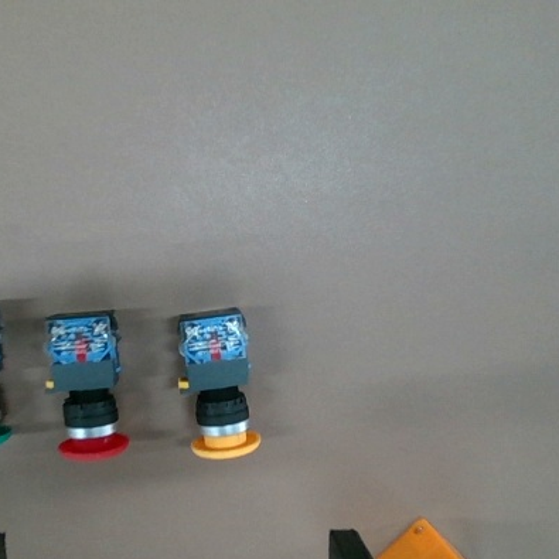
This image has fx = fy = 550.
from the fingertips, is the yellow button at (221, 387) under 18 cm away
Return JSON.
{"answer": true}
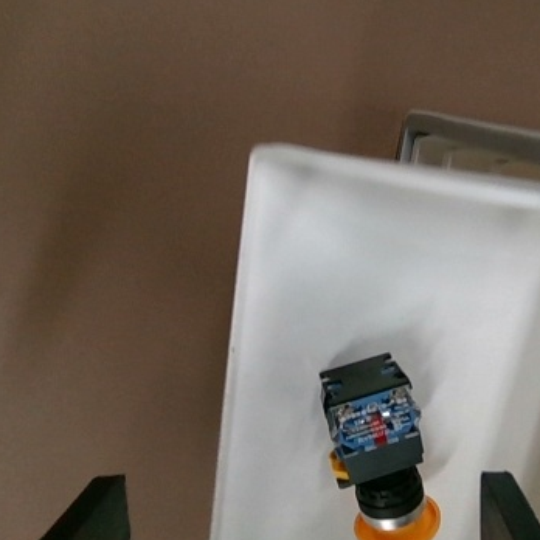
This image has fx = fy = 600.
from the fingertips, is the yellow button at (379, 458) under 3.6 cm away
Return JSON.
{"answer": false}
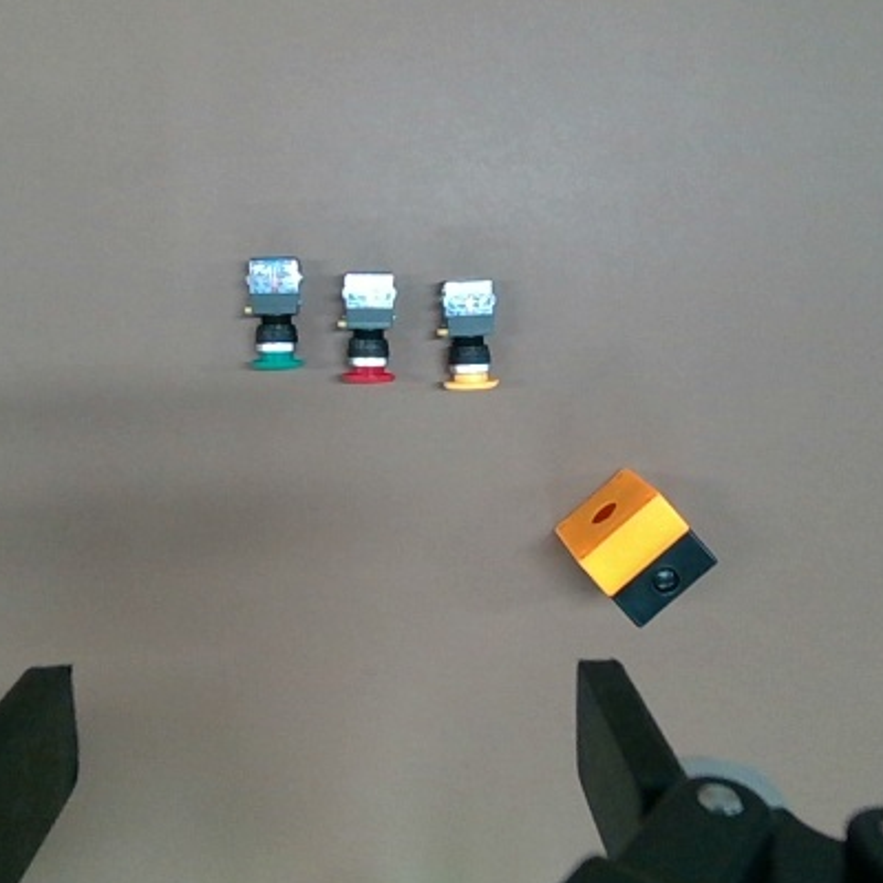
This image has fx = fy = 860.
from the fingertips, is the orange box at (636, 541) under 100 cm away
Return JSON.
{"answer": true}
